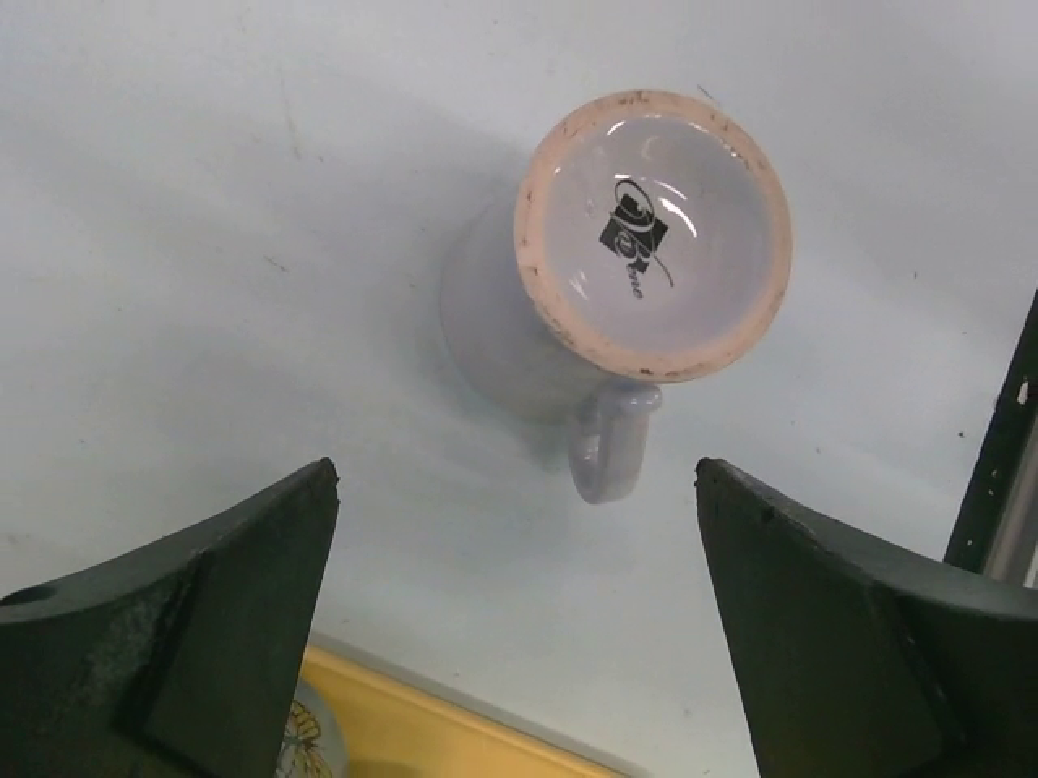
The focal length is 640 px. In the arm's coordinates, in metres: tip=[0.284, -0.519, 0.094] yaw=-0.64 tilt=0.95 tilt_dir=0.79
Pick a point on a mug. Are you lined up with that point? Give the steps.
Mug: at (633, 271)
Where the gripper would land if it went straight down: (478, 457)
Error right in the picture ≈ 0.025 m
Error up in the picture ≈ 0.045 m
Picture right, in the arm's axes = (cos(yaw), sin(yaw)) = (cos(-0.64), sin(-0.64)) = (0.802, -0.597)
Picture up, in the arm's axes = (-sin(yaw), cos(yaw)) = (0.597, 0.802)
Move = error right * picture right + error up * picture up = 0.025 * (0.802, -0.597) + 0.045 * (0.597, 0.802) = (0.047, 0.021) m
New position = tip + move = (0.284, -0.519) + (0.047, 0.021) = (0.331, -0.498) m
Length of the move = sqrt(0.047^2 + 0.021^2) = 0.051 m
Lined up (within 0.02 m)? 0.051 >= 0.02, so no
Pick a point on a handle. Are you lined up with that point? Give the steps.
Handle: at (610, 420)
Where the gripper would land if it went straight down: (478, 457)
Error right in the picture ≈ 0.029 m
Error up in the picture ≈ 0.011 m
Picture right, in the arm's axes = (cos(yaw), sin(yaw)) = (cos(-0.64), sin(-0.64)) = (0.802, -0.597)
Picture up, in the arm's axes = (-sin(yaw), cos(yaw)) = (0.597, 0.802)
Move = error right * picture right + error up * picture up = 0.029 * (0.802, -0.597) + 0.011 * (0.597, 0.802) = (0.030, -0.008) m
New position = tip + move = (0.284, -0.519) + (0.030, -0.008) = (0.314, -0.527) m
Length of the move = sqrt(0.030^2 + (-0.008)^2) = 0.031 m
Lined up (within 0.02 m)? 0.031 >= 0.02, so no
